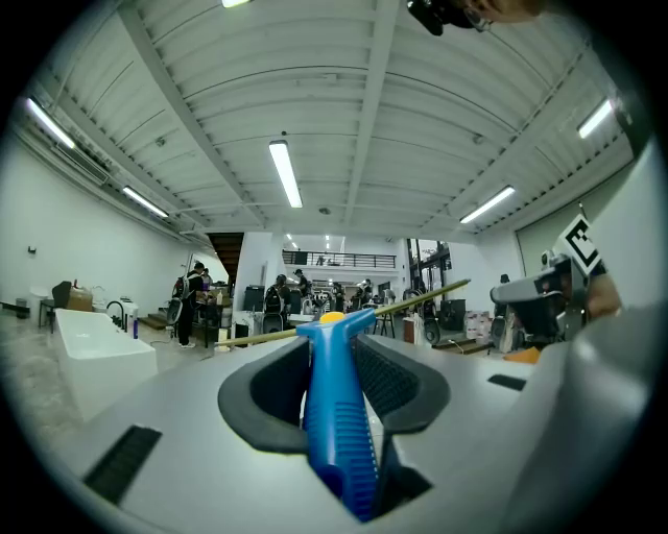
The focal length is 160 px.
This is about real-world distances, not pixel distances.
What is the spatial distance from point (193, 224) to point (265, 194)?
2.520 m

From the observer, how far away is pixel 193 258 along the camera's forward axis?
4.001 metres

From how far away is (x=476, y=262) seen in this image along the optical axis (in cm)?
345.4

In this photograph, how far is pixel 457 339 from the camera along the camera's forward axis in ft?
8.725

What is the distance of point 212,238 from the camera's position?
3.590 m

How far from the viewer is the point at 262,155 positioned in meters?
1.680

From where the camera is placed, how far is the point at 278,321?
7.344ft

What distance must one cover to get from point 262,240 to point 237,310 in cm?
170.2

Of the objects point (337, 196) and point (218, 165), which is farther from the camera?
point (337, 196)

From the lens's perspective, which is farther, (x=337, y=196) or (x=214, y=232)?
(x=214, y=232)

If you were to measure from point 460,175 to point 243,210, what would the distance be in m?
3.859

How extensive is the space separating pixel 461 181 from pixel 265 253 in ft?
13.371

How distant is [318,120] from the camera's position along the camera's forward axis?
4.119 feet

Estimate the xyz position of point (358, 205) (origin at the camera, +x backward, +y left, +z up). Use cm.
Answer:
(-245.9, -44.0, 90.4)

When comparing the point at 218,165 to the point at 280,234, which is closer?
the point at 218,165

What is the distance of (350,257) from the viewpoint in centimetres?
708.6

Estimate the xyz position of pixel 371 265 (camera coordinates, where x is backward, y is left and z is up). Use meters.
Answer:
(-7.031, -1.805, -0.190)

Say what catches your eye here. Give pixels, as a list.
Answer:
- blue handle [336, 417]
